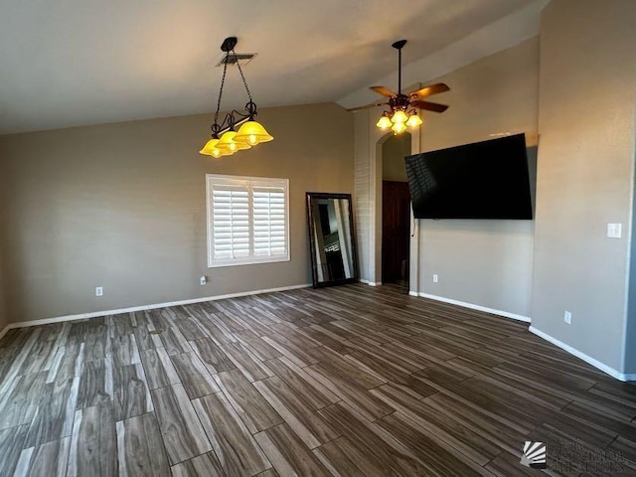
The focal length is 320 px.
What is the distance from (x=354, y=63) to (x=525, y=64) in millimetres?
2154

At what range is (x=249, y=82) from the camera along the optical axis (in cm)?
417

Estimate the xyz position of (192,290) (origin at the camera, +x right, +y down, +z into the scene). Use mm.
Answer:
(-2047, 850, 5238)

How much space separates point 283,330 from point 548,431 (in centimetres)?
269

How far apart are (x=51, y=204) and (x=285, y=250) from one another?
3.52 m

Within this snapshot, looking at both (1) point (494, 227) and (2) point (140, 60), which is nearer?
(2) point (140, 60)

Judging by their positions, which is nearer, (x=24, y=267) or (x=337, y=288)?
(x=24, y=267)

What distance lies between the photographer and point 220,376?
284cm

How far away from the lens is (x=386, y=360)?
3119 millimetres

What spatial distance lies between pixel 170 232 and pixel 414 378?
406cm

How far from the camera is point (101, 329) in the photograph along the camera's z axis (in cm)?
405

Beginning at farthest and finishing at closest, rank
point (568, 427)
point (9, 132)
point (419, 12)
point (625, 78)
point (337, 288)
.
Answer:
point (337, 288), point (9, 132), point (419, 12), point (625, 78), point (568, 427)

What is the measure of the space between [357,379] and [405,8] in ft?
11.7

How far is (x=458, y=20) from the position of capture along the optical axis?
12.0 feet

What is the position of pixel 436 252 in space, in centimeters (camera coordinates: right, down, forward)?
(195, 24, 529)

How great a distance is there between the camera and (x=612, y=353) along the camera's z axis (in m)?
2.79

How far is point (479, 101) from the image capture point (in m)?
4.57

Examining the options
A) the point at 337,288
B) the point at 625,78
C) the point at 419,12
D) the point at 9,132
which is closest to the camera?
the point at 625,78

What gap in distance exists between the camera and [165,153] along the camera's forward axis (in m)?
4.91

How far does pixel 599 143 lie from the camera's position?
2918 millimetres

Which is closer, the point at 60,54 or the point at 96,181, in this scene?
the point at 60,54

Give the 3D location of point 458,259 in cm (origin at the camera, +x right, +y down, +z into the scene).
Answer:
(218, 33, 498)

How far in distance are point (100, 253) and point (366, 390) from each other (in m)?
4.12
